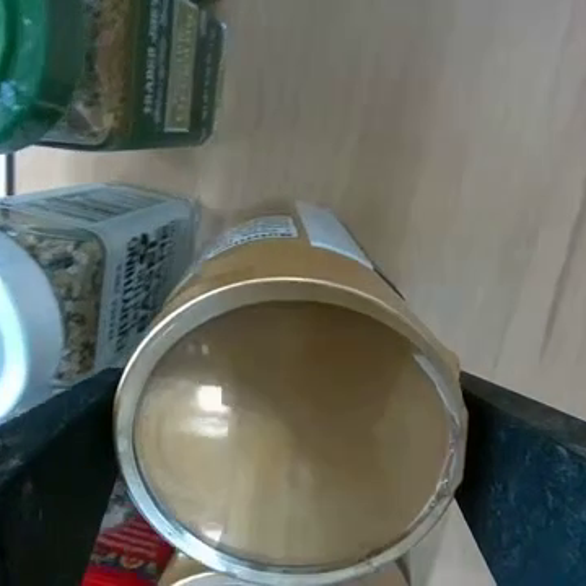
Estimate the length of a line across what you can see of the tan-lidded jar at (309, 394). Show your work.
Real span ≈ 5.5 cm
Edges: (116, 394), (461, 394)
Span in the image = 461 - 116 = 345 px
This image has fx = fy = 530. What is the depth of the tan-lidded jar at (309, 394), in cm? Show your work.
Distance = focal length × real span / span in the image = 530 × 5.5 / 345 = 8.4 cm
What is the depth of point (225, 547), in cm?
9.1
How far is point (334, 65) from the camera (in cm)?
16.7
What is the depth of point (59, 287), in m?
0.111
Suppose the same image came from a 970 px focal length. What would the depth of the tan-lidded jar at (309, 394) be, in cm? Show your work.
Distance = focal length × real span / span in the image = 970 × 5.5 / 345 = 15.5 cm
